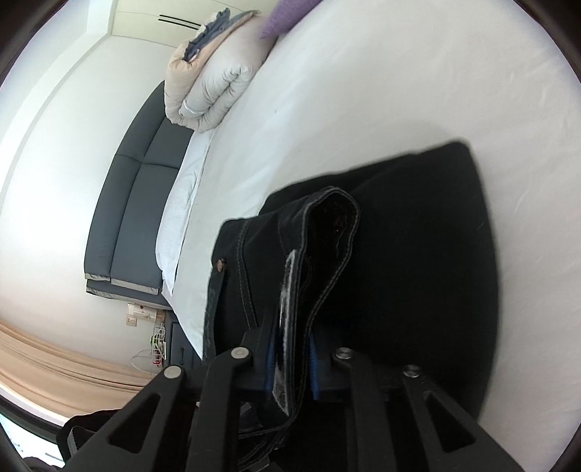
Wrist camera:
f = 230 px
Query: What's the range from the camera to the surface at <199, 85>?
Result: 900 mm
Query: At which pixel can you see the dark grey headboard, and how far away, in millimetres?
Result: <134, 203>, 1369 mm
